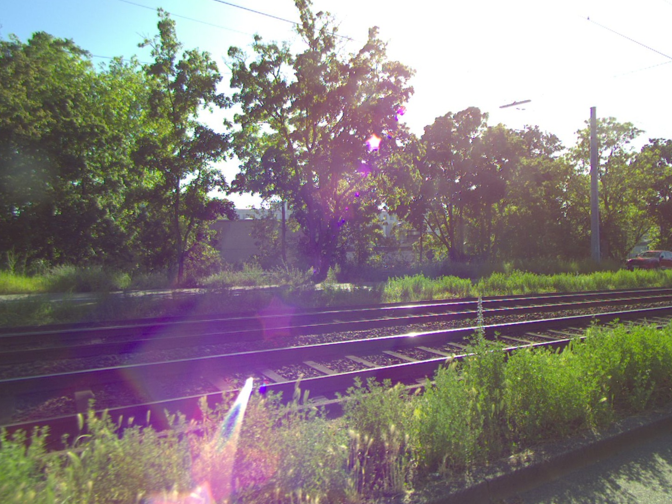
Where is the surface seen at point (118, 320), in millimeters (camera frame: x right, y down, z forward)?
(-4124, 1241, 8629)

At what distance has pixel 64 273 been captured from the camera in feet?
48.9

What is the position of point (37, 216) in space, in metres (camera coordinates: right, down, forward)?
(-13.52, -1.55, 20.46)

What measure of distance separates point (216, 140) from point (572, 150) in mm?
35515

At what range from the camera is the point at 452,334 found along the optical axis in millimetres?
7877

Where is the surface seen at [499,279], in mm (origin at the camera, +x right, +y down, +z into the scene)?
(5380, 853, 15230)

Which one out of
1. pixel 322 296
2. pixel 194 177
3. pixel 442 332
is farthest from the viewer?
pixel 194 177

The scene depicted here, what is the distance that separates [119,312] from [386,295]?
21.7 ft

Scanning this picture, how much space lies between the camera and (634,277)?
19.2m

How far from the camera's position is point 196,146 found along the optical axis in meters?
15.4

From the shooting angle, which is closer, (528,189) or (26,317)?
(26,317)

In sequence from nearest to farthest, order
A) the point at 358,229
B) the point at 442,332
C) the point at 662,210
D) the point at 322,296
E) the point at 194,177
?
the point at 442,332 < the point at 322,296 < the point at 194,177 < the point at 358,229 < the point at 662,210

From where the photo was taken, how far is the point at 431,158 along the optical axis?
38.2m

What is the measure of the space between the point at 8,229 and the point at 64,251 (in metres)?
2.60

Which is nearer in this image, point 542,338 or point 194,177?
point 542,338

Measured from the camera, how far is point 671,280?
66.1 feet

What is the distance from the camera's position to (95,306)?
28.8 ft

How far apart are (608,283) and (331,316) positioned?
43.3 feet

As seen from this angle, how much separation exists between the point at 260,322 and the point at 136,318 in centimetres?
237

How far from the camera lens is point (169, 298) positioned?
32.7 ft

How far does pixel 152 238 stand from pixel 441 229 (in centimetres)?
2496

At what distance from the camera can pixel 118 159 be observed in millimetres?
22853

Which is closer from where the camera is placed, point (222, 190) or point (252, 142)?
point (222, 190)
